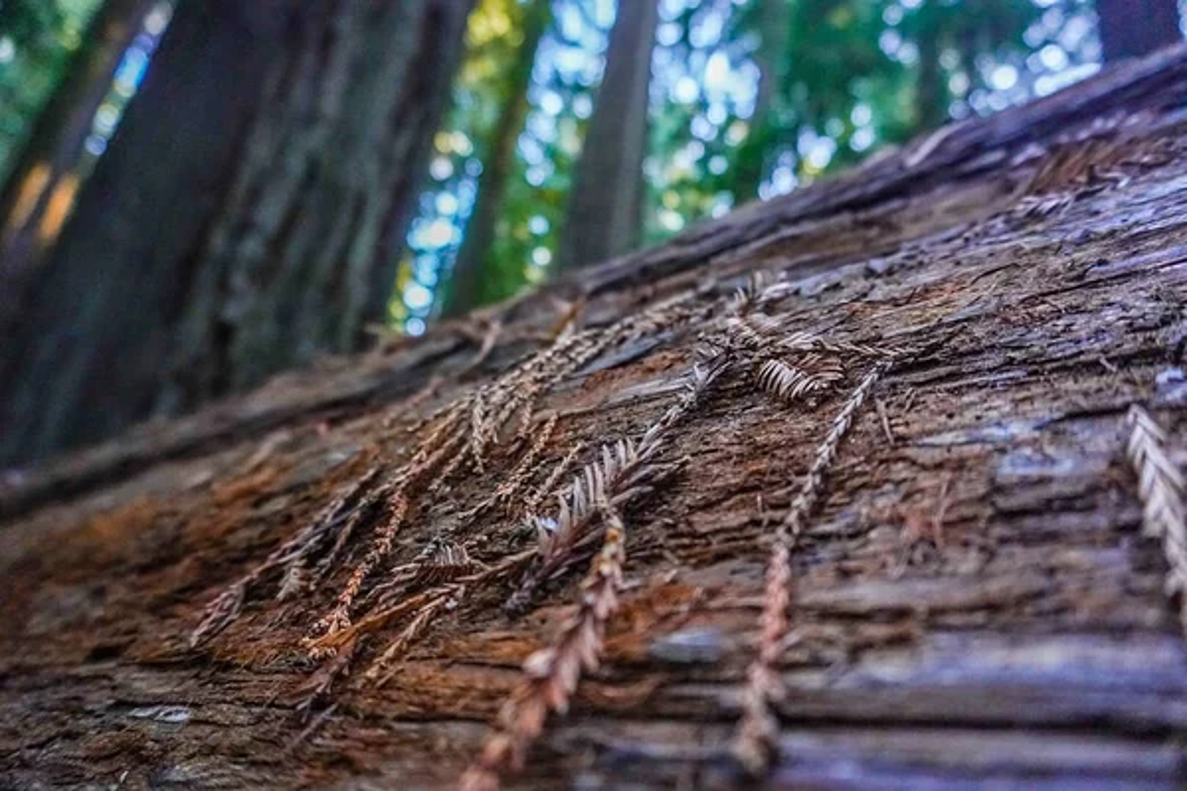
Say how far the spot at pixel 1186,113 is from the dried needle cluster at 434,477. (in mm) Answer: 203 mm.
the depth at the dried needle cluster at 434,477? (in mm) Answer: 273 mm.
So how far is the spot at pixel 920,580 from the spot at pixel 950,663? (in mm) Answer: 17 mm.
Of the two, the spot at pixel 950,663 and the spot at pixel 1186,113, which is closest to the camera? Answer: The spot at pixel 950,663.
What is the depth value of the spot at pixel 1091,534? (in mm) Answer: 172 mm.
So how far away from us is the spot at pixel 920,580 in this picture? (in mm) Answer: 177 mm.
